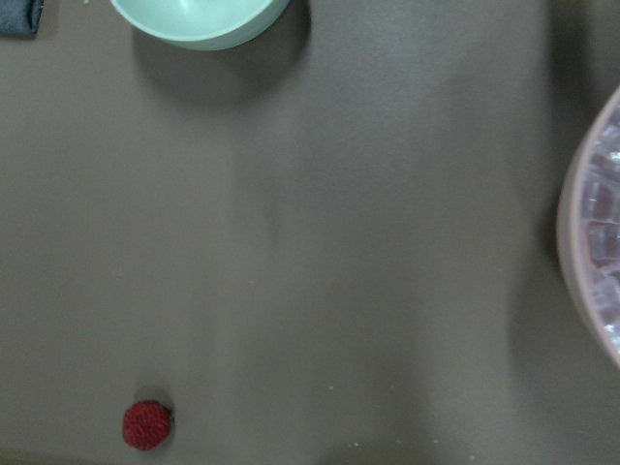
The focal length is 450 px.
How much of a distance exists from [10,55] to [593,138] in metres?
0.414

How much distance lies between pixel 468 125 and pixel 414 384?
176 mm

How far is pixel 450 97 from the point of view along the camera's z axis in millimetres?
301

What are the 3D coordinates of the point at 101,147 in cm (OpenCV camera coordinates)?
(-16.1, -6.4, 34.3)

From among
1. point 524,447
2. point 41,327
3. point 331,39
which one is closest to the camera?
point 524,447

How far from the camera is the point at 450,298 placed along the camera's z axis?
0.296m

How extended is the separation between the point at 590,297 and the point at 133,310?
0.291 meters

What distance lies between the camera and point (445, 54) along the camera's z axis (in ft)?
0.995

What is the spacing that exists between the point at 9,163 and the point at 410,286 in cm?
32.5

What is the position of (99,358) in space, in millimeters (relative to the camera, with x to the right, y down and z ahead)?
(-159, 96, 336)

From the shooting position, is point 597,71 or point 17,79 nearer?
point 597,71

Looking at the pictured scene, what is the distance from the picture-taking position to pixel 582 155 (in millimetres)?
195

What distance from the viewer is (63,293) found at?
13.50 inches

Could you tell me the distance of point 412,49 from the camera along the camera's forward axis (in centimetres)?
30.7

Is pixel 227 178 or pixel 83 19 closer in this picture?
pixel 227 178

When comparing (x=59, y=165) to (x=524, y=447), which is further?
(x=59, y=165)

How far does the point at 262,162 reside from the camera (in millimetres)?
322

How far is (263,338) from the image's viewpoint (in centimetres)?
31.6

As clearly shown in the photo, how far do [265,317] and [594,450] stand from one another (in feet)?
0.738

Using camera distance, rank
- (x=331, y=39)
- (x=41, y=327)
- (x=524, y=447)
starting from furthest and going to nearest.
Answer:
1. (x=41, y=327)
2. (x=331, y=39)
3. (x=524, y=447)

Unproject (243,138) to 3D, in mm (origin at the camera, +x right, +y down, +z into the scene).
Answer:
(-49, -68, 325)

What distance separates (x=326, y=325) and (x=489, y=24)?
0.230 metres

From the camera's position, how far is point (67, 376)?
33.9 cm
